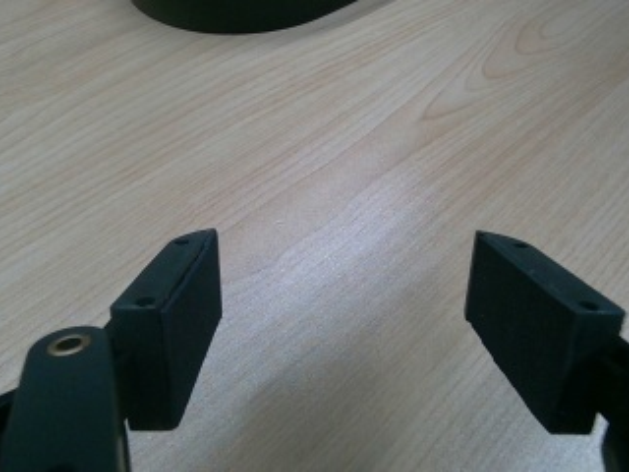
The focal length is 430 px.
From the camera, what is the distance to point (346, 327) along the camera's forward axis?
0.436 ft

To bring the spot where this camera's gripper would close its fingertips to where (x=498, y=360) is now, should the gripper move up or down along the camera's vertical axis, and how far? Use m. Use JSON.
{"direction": "down", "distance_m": 0.019}

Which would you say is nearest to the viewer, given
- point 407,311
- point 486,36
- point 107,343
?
point 107,343

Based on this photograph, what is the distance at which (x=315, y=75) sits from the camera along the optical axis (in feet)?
0.679

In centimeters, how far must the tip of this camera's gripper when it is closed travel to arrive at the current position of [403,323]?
3.5

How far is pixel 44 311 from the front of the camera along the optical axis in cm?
13.4

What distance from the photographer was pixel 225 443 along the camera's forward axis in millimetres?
113

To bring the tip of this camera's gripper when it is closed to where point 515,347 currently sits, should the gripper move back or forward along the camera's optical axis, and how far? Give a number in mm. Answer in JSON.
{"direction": "back", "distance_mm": 30}

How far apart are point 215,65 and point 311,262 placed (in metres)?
0.124

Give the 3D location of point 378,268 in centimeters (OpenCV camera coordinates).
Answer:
(2.1, 1.1, 14.5)

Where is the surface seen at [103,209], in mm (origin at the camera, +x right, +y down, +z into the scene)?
(-80, -10, 158)

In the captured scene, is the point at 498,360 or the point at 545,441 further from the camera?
the point at 545,441

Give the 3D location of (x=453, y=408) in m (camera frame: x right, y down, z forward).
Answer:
(0.039, 0.048, 0.119)

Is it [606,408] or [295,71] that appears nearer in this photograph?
[606,408]

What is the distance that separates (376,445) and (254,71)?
17.3 cm

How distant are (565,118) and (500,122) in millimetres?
30

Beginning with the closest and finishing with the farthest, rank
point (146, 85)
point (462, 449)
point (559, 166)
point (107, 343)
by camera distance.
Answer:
point (107, 343)
point (462, 449)
point (559, 166)
point (146, 85)

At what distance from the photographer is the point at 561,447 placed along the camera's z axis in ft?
0.374

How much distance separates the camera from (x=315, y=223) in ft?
0.511

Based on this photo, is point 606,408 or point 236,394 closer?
point 606,408

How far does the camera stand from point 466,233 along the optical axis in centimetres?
15.4

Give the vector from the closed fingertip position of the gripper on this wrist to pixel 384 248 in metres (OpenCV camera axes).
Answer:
(0.017, -0.003, 0.036)

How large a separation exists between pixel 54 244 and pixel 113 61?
0.367 feet

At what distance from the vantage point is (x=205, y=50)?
21.9cm

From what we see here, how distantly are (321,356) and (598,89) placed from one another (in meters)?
0.184

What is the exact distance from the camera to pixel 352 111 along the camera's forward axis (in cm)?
19.2

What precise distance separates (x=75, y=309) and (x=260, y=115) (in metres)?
0.109
